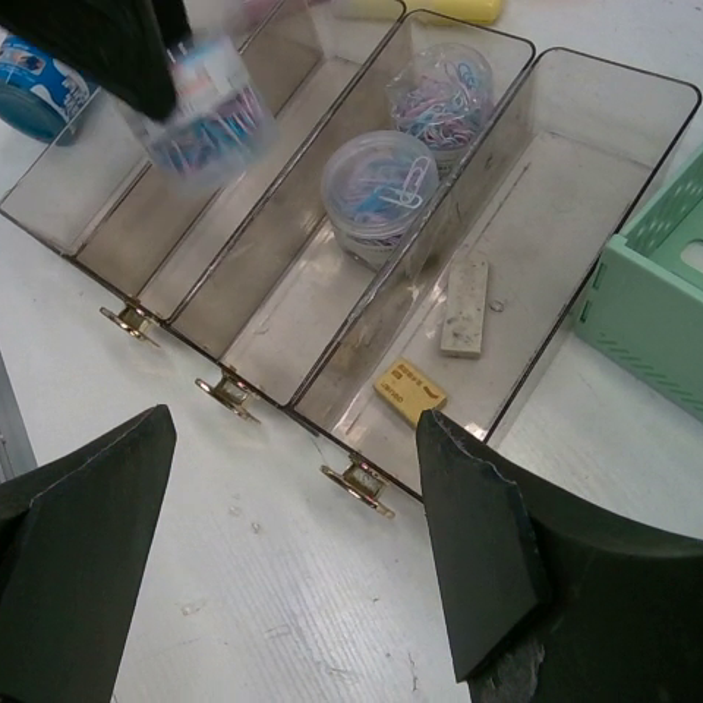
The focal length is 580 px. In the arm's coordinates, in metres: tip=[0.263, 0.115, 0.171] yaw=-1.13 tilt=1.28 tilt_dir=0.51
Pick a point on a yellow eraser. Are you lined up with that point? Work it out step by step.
Yellow eraser: pixel (403, 384)
Spot straight below the gripper: (367, 494)
Error right in the picture ≈ 0.017 m
Error up in the picture ≈ 0.057 m
Picture right, in the arm's axes = (cos(yaw), sin(yaw)) = (cos(-1.13), sin(-1.13)) = (0.427, -0.904)
Picture up, in the arm's axes = (-sin(yaw), cos(yaw)) = (0.904, 0.427)
Move = error right × picture right + error up × picture up = 0.017 × (0.427, -0.904) + 0.057 × (0.904, 0.427) = (0.059, 0.009) m
Goal = tip + move = (0.263, 0.115) + (0.059, 0.009) = (0.322, 0.124) m
Length of the move = √(0.059² + 0.009²) = 0.060 m
Lined up (within 0.02 m)? 0.060 ≥ 0.02, so no
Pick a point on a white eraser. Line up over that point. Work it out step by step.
White eraser: pixel (462, 333)
Spot straight below the gripper: (367, 494)
Error right in the picture ≈ 0.048 m
Error up in the picture ≈ 0.083 m
Picture right, in the arm's axes = (cos(yaw), sin(yaw)) = (cos(-1.13), sin(-1.13)) = (0.427, -0.904)
Picture up, in the arm's axes = (-sin(yaw), cos(yaw)) = (0.904, 0.427)
Move = error right × picture right + error up × picture up = 0.048 × (0.427, -0.904) + 0.083 × (0.904, 0.427) = (0.096, -0.008) m
Goal = tip + move = (0.263, 0.115) + (0.096, -0.008) = (0.359, 0.107) m
Length of the move = √(0.096² + (-0.008)²) = 0.096 m
Lined up to begin with (within 0.02 m)? 0.096 ≥ 0.02, so no
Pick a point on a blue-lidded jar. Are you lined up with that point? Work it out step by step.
Blue-lidded jar: pixel (35, 94)
Spot straight below the gripper: (367, 494)
Error right in the picture ≈ -0.221 m
Error up in the picture ≈ 0.277 m
Picture right, in the arm's axes = (cos(yaw), sin(yaw)) = (cos(-1.13), sin(-1.13)) = (0.427, -0.904)
Picture up, in the arm's axes = (-sin(yaw), cos(yaw)) = (0.904, 0.427)
Move = error right × picture right + error up × picture up = -0.221 × (0.427, -0.904) + 0.277 × (0.904, 0.427) = (0.156, 0.318) m
Goal = tip + move = (0.263, 0.115) + (0.156, 0.318) = (0.419, 0.433) m
Length of the move = √(0.156² + 0.318²) = 0.354 m
Lined up (within 0.02 m)? 0.354 ≥ 0.02, so no
